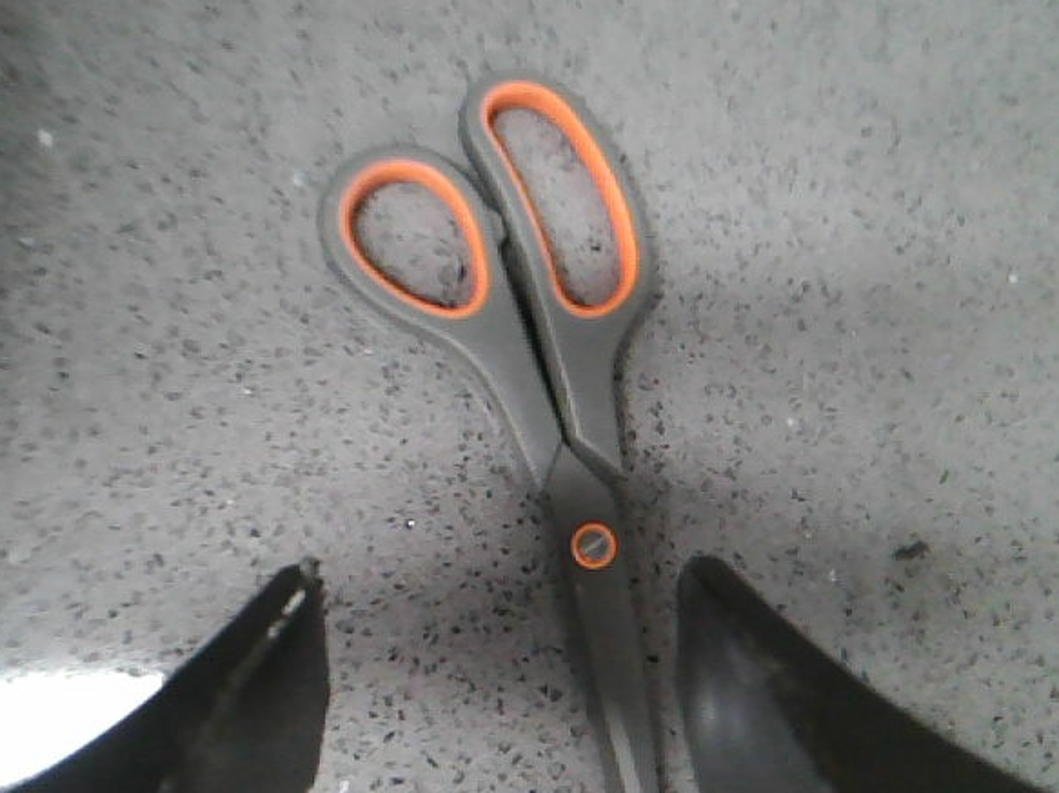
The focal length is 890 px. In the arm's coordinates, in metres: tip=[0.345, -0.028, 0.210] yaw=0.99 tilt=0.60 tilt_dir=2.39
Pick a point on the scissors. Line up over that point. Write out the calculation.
Scissors: pixel (560, 411)
Going straight down, the gripper lands at: (461, 608)
Gap right in the image ~ 0.025 m
Gap up in the image ~ 0.046 m
Image right, in the arm's axes = (cos(yaw), sin(yaw)) = (cos(0.99), sin(0.99)) = (0.549, 0.836)
Image up, in the arm's axes = (-sin(yaw), cos(yaw)) = (-0.836, 0.549)
Move = gap right * image right + gap up * image up = 0.025 * (0.549, 0.836) + 0.046 * (-0.836, 0.549) = (-0.025, 0.046) m
Goal = tip + move = (0.345, -0.028) + (-0.025, 0.046) = (0.320, 0.018) m
Distance to move = sqrt((-0.025)**2 + 0.046**2) = 0.052 m
Already lined up (within 0.02 m)? 0.052 >= 0.02, so no
